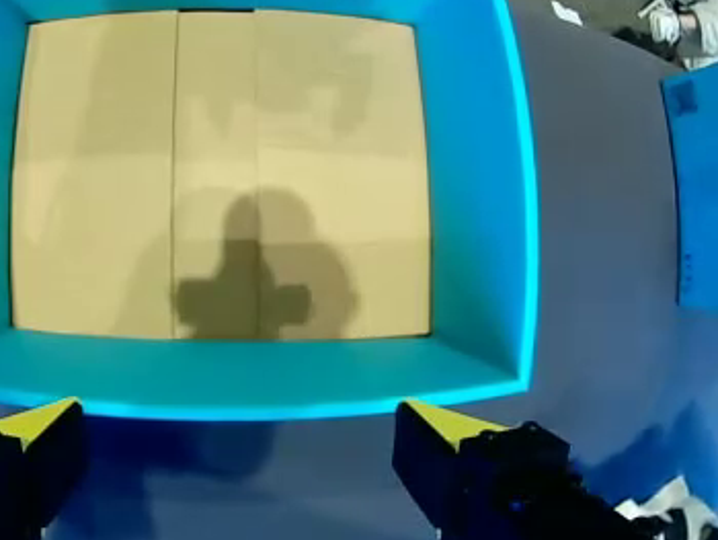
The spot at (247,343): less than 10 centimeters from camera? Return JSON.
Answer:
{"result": false}
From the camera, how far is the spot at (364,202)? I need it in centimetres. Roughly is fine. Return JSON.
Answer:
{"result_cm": 35}
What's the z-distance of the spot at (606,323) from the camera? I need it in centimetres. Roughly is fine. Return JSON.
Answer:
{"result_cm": 44}
